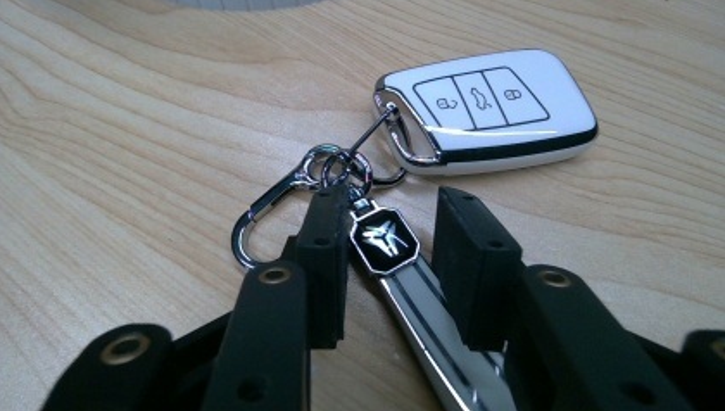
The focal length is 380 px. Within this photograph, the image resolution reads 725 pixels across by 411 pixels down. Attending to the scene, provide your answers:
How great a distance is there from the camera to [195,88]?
0.445ft

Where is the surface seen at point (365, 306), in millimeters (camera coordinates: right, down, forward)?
(1, 28, 104)

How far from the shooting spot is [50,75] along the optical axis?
137 mm

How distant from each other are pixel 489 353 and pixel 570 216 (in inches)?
2.47

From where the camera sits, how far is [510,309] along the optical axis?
0.231 feet

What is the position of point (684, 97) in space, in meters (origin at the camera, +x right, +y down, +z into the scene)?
(0.121, -0.040, 0.140)

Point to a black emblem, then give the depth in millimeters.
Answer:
(385, 239), 103 millimeters

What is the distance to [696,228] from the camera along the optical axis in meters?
0.117

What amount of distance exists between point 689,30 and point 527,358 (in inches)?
6.79

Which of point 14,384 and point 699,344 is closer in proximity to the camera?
point 699,344

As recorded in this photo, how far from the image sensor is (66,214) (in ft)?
0.374

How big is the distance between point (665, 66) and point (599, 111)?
40 mm

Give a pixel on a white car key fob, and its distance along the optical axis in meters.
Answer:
[489,109], 0.115 meters

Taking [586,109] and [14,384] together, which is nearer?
[14,384]

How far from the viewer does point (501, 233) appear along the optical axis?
0.074m

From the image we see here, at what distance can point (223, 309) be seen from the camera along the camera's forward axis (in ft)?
0.339

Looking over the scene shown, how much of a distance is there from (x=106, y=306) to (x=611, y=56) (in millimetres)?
196

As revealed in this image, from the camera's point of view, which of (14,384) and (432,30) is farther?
(432,30)

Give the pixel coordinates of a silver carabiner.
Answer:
(256, 227)

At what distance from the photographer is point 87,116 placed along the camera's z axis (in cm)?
13.0
